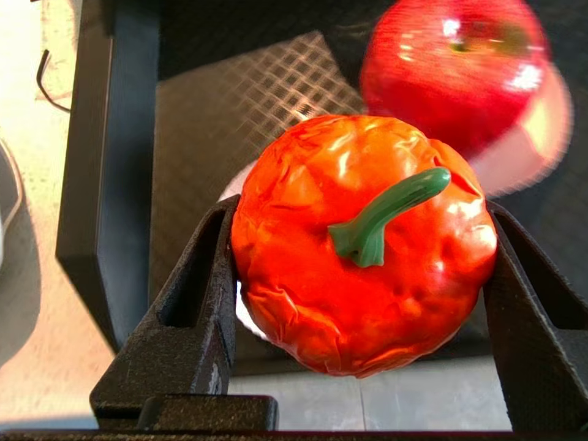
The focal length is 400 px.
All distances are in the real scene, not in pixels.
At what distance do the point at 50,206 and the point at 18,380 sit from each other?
0.111 m

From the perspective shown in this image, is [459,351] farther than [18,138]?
No

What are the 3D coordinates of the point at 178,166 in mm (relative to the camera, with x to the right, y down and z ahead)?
(-78, -37, 277)

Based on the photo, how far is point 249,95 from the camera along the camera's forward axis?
0.284 meters

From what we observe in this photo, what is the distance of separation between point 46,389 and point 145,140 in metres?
0.164

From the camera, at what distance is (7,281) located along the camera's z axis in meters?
0.270

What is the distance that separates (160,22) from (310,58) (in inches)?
4.90

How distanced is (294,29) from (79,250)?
211 mm

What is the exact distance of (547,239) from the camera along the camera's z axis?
0.679ft

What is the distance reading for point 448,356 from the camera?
204mm

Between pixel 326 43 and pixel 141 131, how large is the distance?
0.474 feet

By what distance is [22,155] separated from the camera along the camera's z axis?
29.7 cm

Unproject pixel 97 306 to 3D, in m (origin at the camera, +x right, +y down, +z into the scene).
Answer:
(-0.110, 0.048, 0.231)

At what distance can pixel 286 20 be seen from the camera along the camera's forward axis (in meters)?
0.301

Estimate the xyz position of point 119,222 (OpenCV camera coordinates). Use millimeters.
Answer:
(-103, 1, 244)

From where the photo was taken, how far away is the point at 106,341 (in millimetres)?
238

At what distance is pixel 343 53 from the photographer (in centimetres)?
28.2

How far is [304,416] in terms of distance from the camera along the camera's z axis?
20.9cm

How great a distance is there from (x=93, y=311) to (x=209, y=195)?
94 mm

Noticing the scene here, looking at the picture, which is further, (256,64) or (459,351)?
(256,64)
